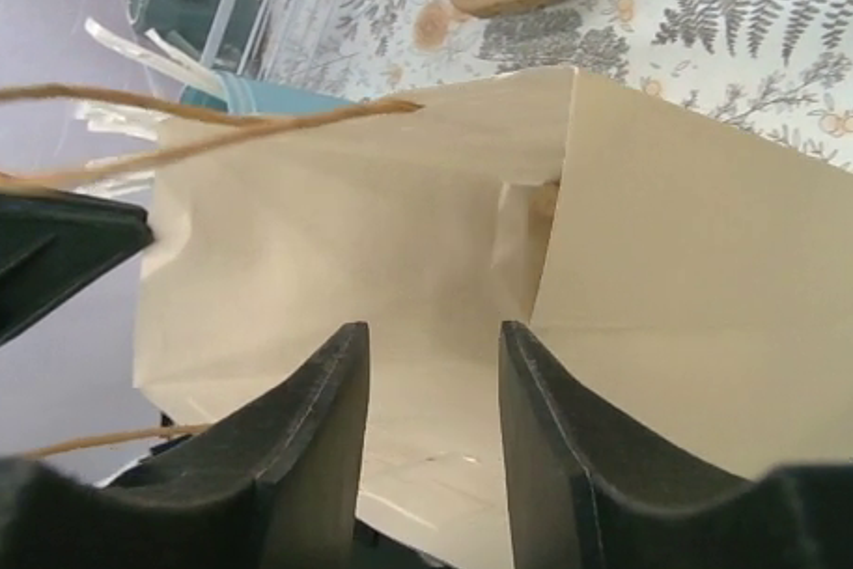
the paper bag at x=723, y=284 offset from the jaw tips along pointing direction: 4.0 cm
the paper bag offset left or right of the jaws: right 7.9 cm
